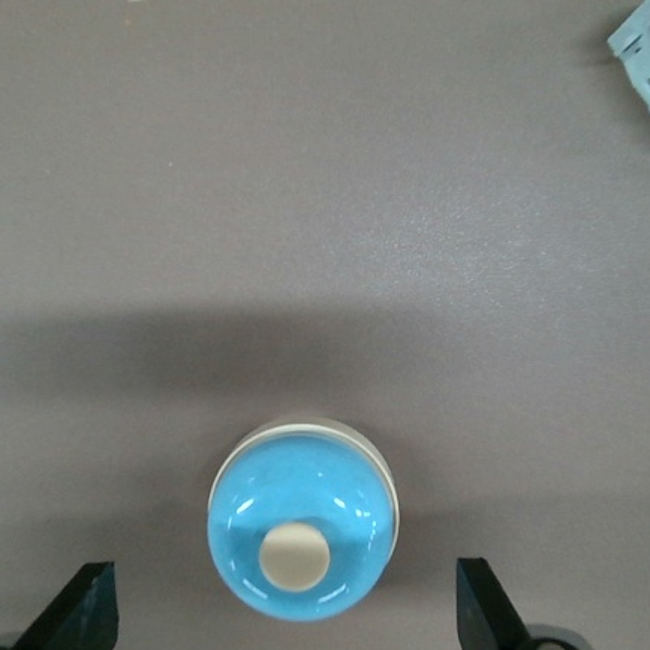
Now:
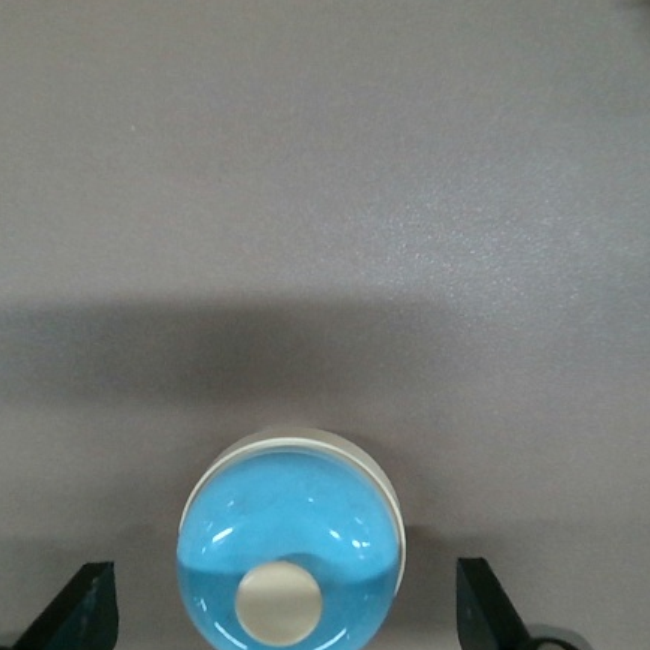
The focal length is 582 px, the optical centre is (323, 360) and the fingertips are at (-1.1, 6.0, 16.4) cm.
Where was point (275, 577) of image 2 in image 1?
[293, 534]
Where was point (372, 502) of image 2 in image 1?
[370, 477]
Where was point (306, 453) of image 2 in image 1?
[315, 436]
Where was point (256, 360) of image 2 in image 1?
[273, 359]
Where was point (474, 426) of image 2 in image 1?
[457, 415]
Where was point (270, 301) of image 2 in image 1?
[285, 310]
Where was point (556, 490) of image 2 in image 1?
[528, 470]
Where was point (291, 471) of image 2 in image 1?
[303, 450]
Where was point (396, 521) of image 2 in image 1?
[390, 494]
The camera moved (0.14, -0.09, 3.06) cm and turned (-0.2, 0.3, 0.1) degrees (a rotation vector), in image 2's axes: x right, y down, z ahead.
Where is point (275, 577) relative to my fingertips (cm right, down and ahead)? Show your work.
Match in image 1: (293, 534)
Lens distortion: small
With the camera's turn undone = (293, 534) rotated by (0.2, -0.3, -0.1) degrees = (290, 532)
Parallax in y = 532 - 577 = -45 px
Pixels from centre = 532 - 360 = 172 px
Depth = (focal length * move down - pixels from centre * move ahead) / parallax = (582 * (-0.09) - 172 * 3.06) / (-45) = (-52.38 - 526.32) / (-45) = -578.7 / (-45) = 12.9 cm
Right of the camera = (x - centre x) * depth / focal length = (275 - 323) * 12.9 / 582 = -1.1 cm
Down from the camera = (y - centre y) * depth / focal length = (577 - 360) * 12.9 / 582 = 4.8 cm
From the fingertips = (right, down, depth) - fingertips = (-1.1, 4.8, 12.9) - (-1.1, 6.0, 16.4) = (0.0, -1.2, -3.5) cm
If I closed now, would that point be between the fingertips? maybe
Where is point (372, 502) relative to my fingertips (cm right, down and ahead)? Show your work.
Match in image 1: (370, 477)
Lens distortion: small
With the camera's turn undone = (370, 477) rotated by (0.2, -0.3, -0.1) degrees = (367, 475)
Parallax in y = 475 - 502 = -27 px
Pixels from centre = 475 - 360 = 115 px
Depth = (focal length * move down - pixels from centre * move ahead) / parallax = (582 * (-0.09) - 115 * 3.06) / (-27) = (-52.38 - 351.9) / (-27) = -404.28 / (-27) = 15.0 cm
Right of the camera = (x - centre x) * depth / focal length = (372 - 323) * 15.0 / 582 = 1.3 cm
Down from the camera = (y - centre y) * depth / focal length = (502 - 360) * 15.0 / 582 = 3.7 cm
From the fingertips = (right, down, depth) - fingertips = (1.3, 3.7, 15.0) - (-1.1, 6.0, 16.4) = (2.4, -2.3, -1.4) cm
If I closed now, would that point be between the fingertips? no
